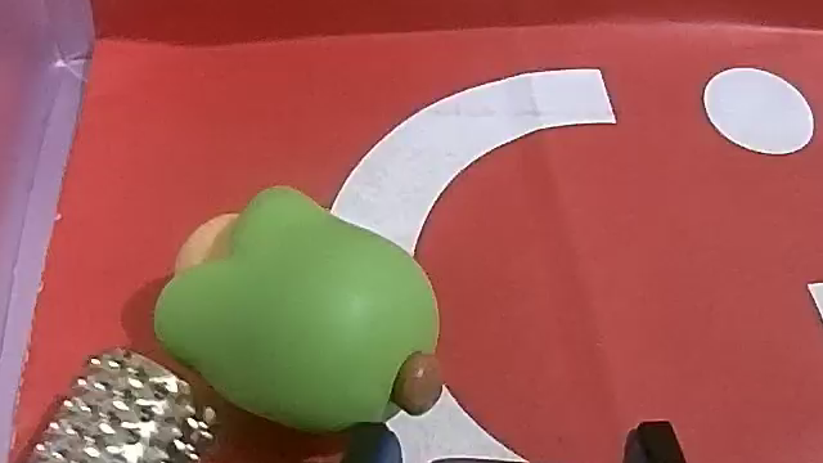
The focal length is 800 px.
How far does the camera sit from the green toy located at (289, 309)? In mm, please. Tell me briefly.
The green toy located at (289, 309) sits 114 mm from the camera.

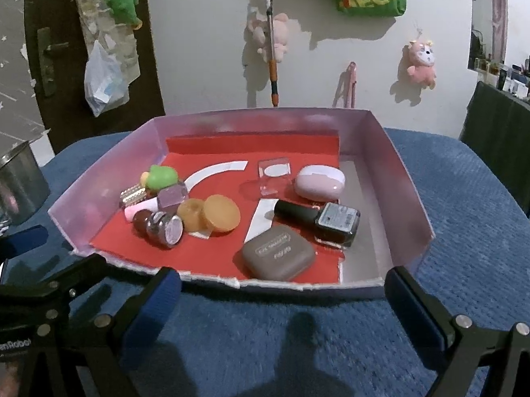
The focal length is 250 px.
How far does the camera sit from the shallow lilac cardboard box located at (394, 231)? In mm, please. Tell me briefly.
The shallow lilac cardboard box located at (394, 231) sits 192 mm from the camera.

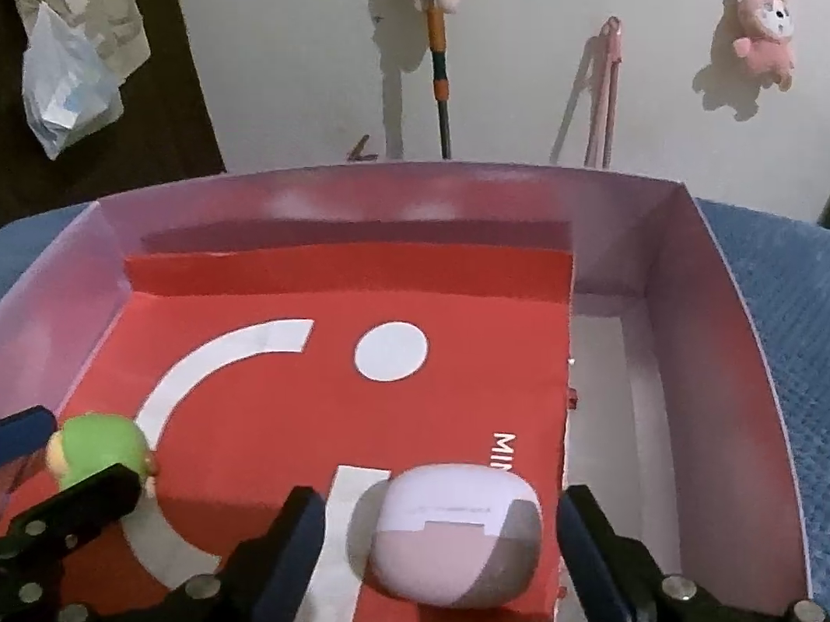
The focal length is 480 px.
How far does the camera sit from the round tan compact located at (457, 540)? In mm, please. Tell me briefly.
The round tan compact located at (457, 540) sits 128 mm from the camera.

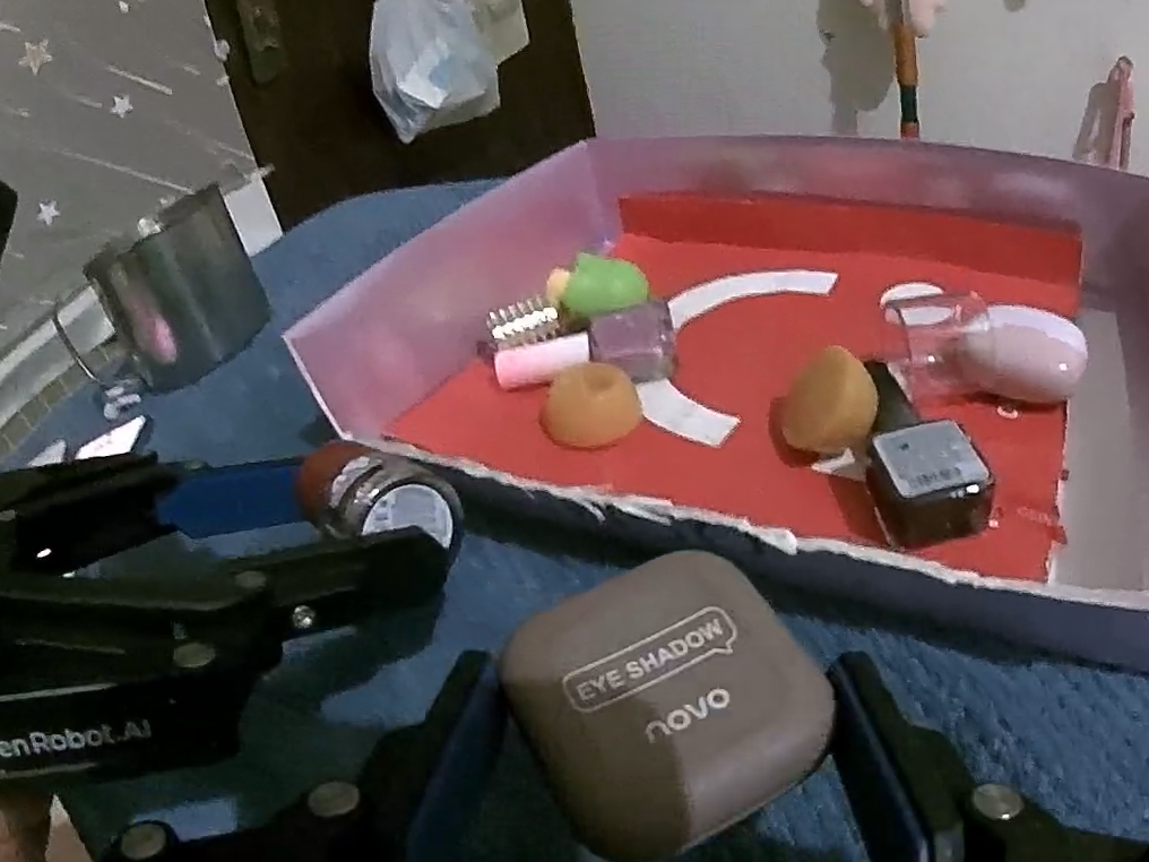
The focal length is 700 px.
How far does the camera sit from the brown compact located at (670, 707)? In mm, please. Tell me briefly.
The brown compact located at (670, 707) sits 104 mm from the camera.

